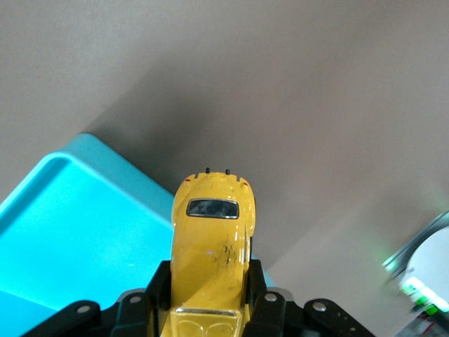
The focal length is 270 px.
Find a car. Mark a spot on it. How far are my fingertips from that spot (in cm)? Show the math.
Where the fingertips would meet: pixel (209, 274), depth: about 16.4 cm
Car: pixel (214, 203), depth: about 13.9 cm
Ahead = object depth - fingertip depth = 13.9 - 16.4 = -2.5 cm
Right of the fingertips: about 0.4 cm
Down from the fingertips: about -4.6 cm
Total distance = sqrt(ahead^2 + right^2 + down^2) = sqrt((-2.5)^2 + 0.4^2 + (-4.6)^2) = 5.3 cm
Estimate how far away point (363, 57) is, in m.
0.350
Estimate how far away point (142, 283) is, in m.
0.379
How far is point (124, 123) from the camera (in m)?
0.296
